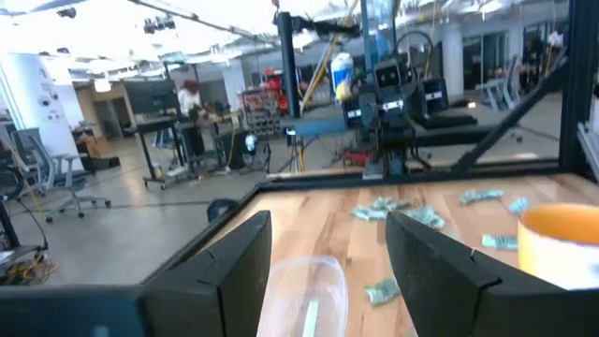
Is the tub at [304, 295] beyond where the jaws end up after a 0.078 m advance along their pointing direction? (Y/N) Y.
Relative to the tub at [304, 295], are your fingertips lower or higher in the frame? Higher.
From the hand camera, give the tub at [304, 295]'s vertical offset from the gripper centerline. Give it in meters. 0.182 m down.
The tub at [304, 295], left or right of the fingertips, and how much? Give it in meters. 0.008 m to the left.
